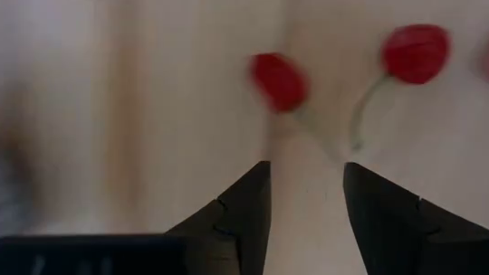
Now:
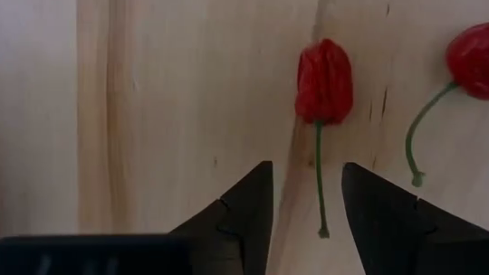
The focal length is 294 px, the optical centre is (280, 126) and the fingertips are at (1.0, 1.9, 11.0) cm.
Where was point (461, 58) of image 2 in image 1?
[390, 53]
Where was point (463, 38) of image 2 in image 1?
[391, 38]
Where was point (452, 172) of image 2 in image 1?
[391, 143]
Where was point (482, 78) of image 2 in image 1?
[405, 68]
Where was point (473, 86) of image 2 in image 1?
[400, 74]
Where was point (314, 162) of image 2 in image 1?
[287, 141]
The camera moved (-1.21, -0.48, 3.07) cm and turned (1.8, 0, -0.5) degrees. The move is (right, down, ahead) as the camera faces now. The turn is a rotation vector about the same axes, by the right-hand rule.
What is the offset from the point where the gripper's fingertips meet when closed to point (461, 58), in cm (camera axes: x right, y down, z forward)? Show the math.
In image 1: (390, 53)
Lens distortion: small
Corrected for the turn = (390, 53) rotated by (-1.8, 0, 0.5) degrees = (390, 64)
Parallax in x = 390 - 461 = -71 px
Pixels from centre = 390 - 280 = 110 px
Depth = (focal length * move right - pixels from centre * move ahead) / parallax = (294 * (-1.21) - 110 * 3.07) / (-71) = (-355.74 - 337.7) / (-71) = -693.44 / (-71) = 9.8 cm
Right of the camera = (x - centre x) * depth / focal length = (461 - 280) * 9.8 / 294 = 6.0 cm
Down from the camera = (y - centre y) * depth / focal length = (58 - 126) * 9.8 / 294 = -2.3 cm
Offset = (right, down, depth) - fingertips = (6.0, -2.3, 9.8) - (1.0, 1.9, 11.0) = (5.0, -4.2, -1.2) cm
If I closed now, would that point be between the fingertips? no
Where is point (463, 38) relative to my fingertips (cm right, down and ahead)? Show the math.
In image 1: (391, 38)
Lens distortion: small
Corrected for the turn = (391, 38) rotated by (-1.8, 0, 0.5) degrees = (391, 49)
Parallax in x = 391 - 463 = -72 px
Pixels from centre = 391 - 280 = 111 px
Depth = (focal length * move right - pixels from centre * move ahead) / parallax = (294 * (-1.21) - 111 * 3.07) / (-72) = (-355.74 - 340.77) / (-72) = -696.51 / (-72) = 9.7 cm
Right of the camera = (x - centre x) * depth / focal length = (463 - 280) * 9.7 / 294 = 6.0 cm
Down from the camera = (y - centre y) * depth / focal length = (38 - 126) * 9.7 / 294 = -2.9 cm
Offset = (right, down, depth) - fingertips = (6.0, -2.9, 9.7) - (1.0, 1.9, 11.0) = (5.0, -4.8, -1.3) cm
If I closed now, would that point be between the fingertips? no
